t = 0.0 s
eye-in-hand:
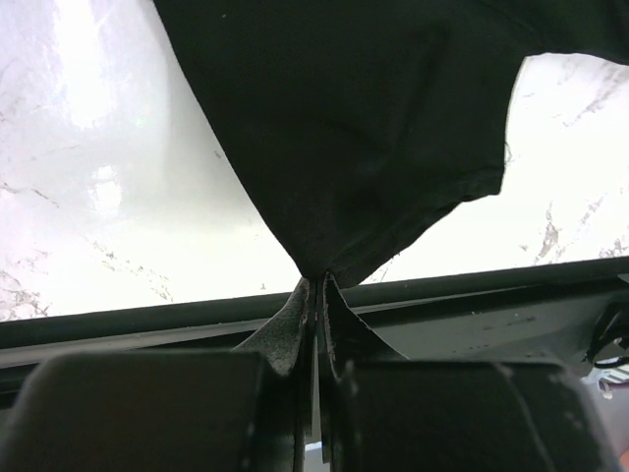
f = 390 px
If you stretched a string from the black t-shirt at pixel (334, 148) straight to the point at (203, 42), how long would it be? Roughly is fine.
roughly 7 centimetres
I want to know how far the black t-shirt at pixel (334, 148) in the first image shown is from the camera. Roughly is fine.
roughly 18 centimetres
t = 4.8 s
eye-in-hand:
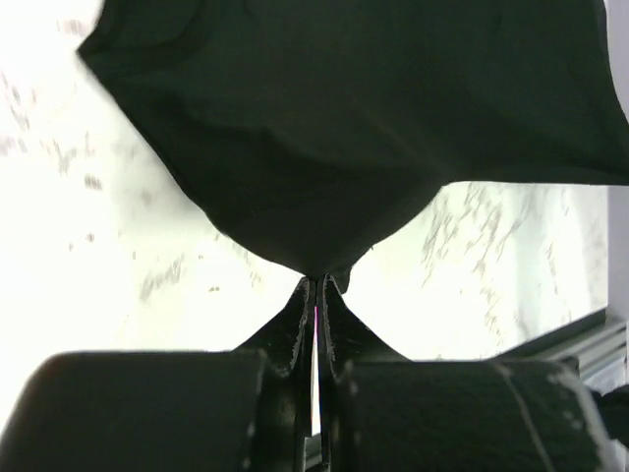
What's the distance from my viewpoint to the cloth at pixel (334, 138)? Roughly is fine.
roughly 27 centimetres
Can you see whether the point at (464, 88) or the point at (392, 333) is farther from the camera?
the point at (392, 333)
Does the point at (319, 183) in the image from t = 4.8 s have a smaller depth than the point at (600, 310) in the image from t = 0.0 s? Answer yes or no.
yes
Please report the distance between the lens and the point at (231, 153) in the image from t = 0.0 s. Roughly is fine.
roughly 17 centimetres
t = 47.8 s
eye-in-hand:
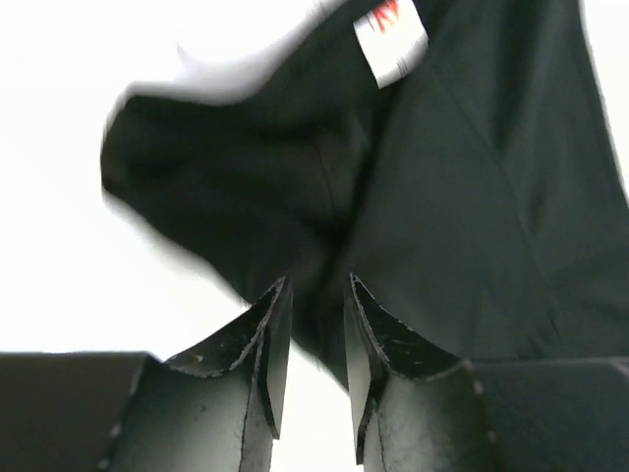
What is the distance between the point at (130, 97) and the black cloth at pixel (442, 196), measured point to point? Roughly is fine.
roughly 15 centimetres
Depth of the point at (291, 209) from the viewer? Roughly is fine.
roughly 17 centimetres
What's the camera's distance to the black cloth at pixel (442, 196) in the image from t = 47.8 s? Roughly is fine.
roughly 21 centimetres
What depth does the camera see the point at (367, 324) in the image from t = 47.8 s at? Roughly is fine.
roughly 10 centimetres
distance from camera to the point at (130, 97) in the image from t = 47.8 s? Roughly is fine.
roughly 14 centimetres
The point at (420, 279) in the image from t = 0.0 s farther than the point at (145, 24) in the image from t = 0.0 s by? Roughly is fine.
roughly 11 centimetres
